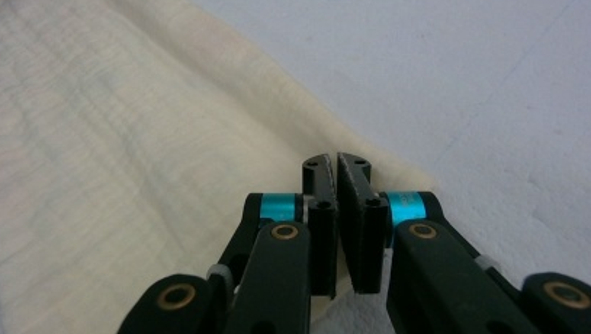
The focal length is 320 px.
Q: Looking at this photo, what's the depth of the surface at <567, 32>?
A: Approximately 12.1 centimeters.
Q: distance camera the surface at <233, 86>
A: The depth is 14.7 centimeters.
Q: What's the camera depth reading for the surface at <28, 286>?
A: Roughly 12.6 centimeters from the viewpoint.
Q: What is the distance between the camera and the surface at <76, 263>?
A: Maybe 12.6 centimeters.
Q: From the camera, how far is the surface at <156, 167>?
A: Around 13.7 centimeters.
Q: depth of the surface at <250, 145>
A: Close to 13.1 centimeters.
